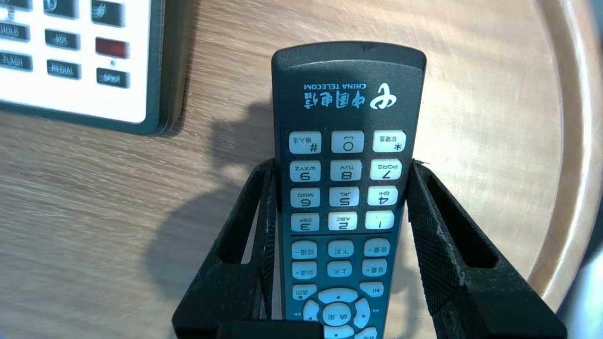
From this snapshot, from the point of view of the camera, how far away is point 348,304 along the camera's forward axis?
11.7 cm

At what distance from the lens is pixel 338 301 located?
116mm

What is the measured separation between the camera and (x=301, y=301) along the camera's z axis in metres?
0.12

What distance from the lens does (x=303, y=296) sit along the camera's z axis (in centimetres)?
11.5
